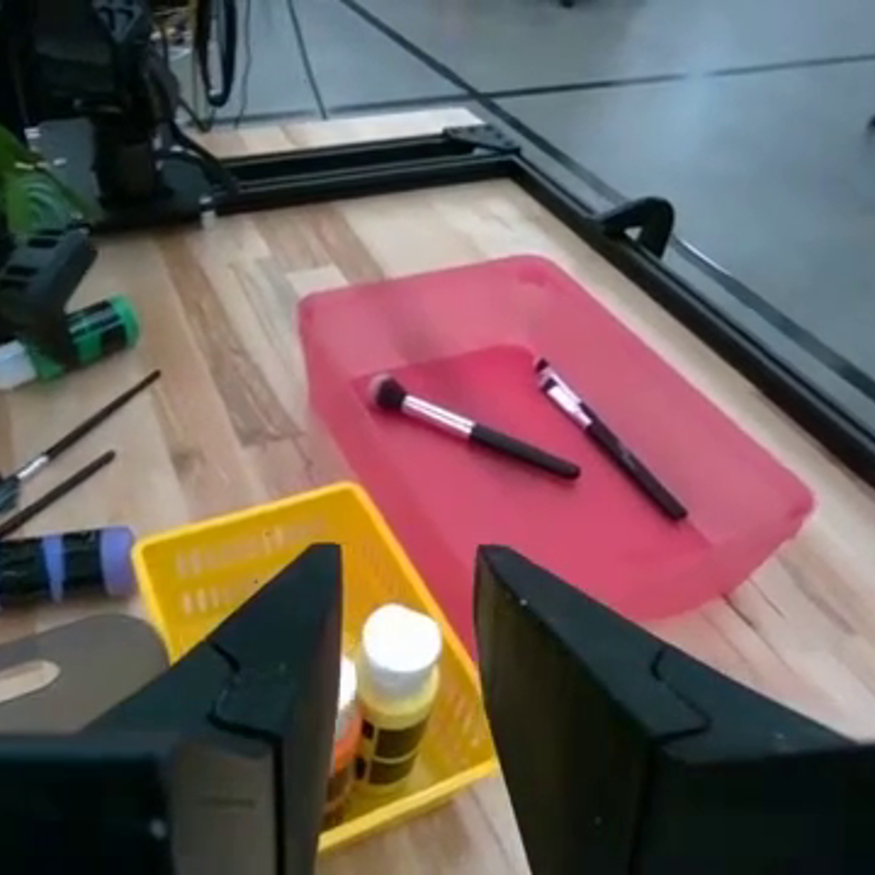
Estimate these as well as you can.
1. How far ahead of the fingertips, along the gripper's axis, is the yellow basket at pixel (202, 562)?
23.3 centimetres
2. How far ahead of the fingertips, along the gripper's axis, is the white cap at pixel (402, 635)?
13.8 centimetres
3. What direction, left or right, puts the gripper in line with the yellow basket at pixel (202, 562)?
left
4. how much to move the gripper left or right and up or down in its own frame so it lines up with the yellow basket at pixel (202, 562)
7.4 centimetres left, then 13.0 centimetres down
